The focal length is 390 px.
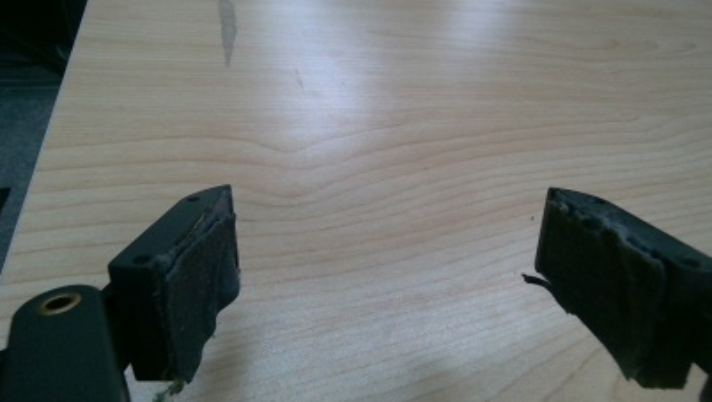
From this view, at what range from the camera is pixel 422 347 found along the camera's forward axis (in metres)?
0.12

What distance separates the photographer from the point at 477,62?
24.6 cm

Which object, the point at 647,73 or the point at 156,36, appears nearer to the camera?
the point at 156,36

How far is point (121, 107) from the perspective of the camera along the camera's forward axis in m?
0.16

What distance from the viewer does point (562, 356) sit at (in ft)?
0.41

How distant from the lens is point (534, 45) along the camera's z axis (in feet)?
0.92

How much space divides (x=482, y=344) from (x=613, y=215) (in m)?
0.06

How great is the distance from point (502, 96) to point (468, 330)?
0.15 m

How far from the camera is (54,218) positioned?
122 millimetres

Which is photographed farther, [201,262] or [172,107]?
[172,107]

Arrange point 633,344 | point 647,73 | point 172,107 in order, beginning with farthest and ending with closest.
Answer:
point 647,73
point 172,107
point 633,344

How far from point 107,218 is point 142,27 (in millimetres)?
127

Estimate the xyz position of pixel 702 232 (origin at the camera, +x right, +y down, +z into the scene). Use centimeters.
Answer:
(16.1, 1.5, 18.0)

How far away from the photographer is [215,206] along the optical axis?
8.4 centimetres

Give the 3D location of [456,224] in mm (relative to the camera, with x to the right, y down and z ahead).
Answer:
(40, 9, 154)

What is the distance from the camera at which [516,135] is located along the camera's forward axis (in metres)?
0.20

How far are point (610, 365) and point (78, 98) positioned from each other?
0.739ft

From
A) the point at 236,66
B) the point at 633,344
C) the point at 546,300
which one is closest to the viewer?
the point at 633,344

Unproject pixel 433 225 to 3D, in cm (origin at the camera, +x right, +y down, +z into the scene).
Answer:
(3.0, 1.0, 15.1)

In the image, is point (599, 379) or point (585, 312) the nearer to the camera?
point (585, 312)

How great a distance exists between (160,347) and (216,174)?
0.299ft

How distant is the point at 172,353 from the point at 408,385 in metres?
0.07

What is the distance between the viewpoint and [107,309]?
0.06m
